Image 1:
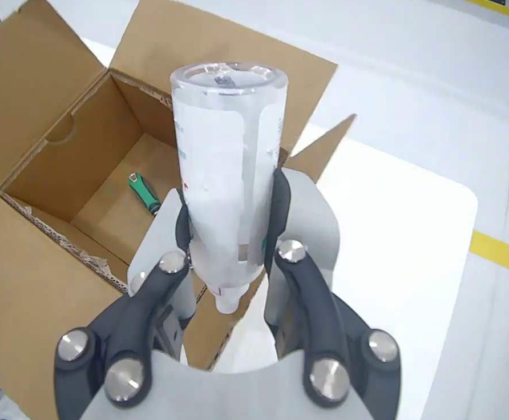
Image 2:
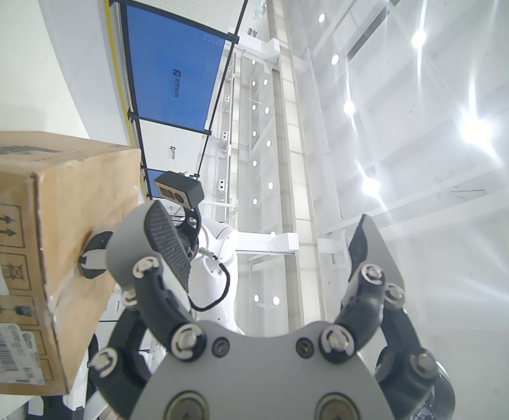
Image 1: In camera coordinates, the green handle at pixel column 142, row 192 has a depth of 46.1 cm.
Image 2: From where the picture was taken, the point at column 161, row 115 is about 291.1 cm away.
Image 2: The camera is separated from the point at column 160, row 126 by 308.9 cm.
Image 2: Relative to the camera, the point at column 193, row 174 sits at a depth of 435.4 cm.
